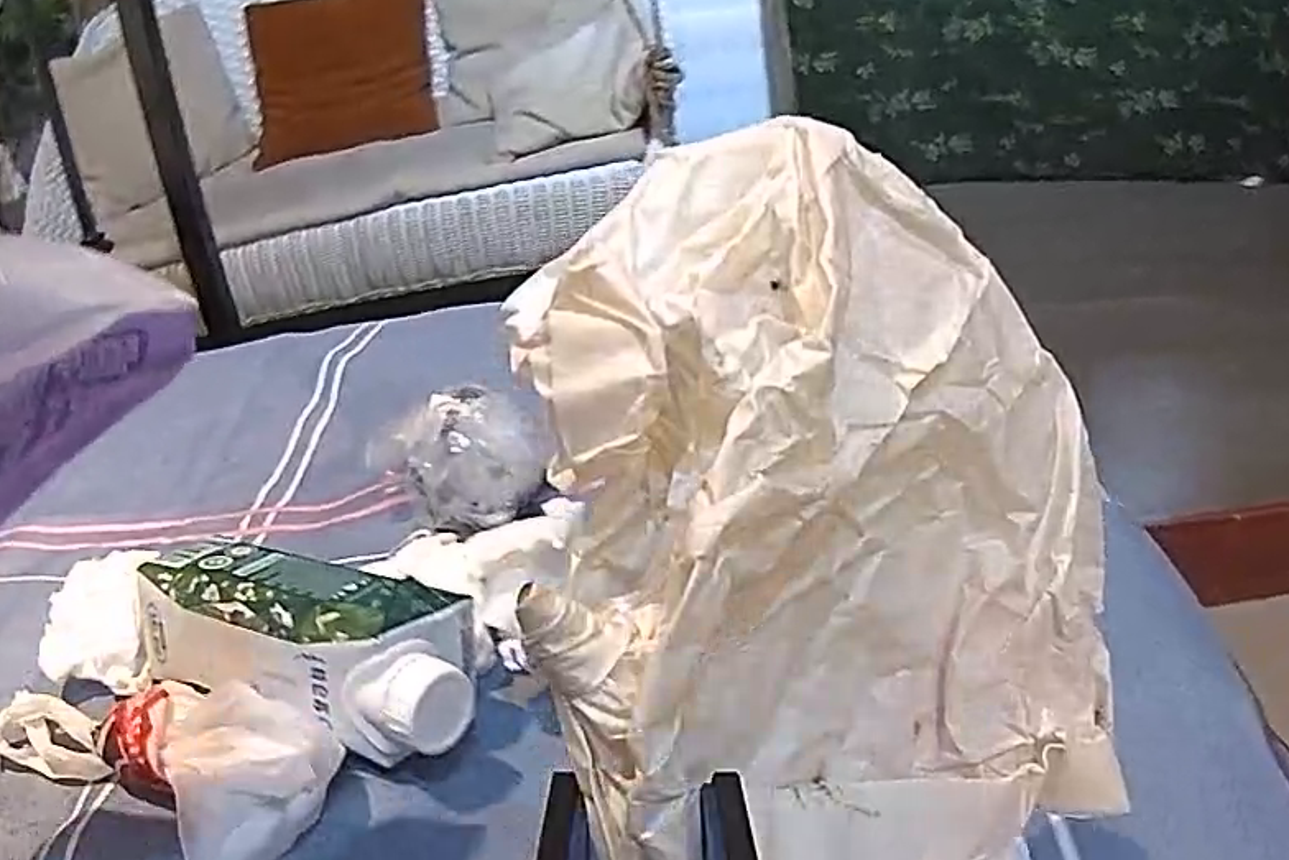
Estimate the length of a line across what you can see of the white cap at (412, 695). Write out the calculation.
True span ≈ 3.4 cm
Opposite edges: (375, 662), (462, 738)
Apparent span = √((462 − 375)² + (738 − 662)²) = 116 px
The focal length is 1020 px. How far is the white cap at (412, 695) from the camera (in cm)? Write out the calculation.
Depth = focal length × true span / apparent span = 1020 × 3.4 / 116 = 29.9 cm
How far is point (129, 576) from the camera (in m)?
0.36
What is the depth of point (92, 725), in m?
0.31
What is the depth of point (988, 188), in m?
2.10
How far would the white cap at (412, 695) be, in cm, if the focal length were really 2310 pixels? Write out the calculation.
Depth = focal length × true span / apparent span = 2310 × 3.4 / 116 = 67.7 cm
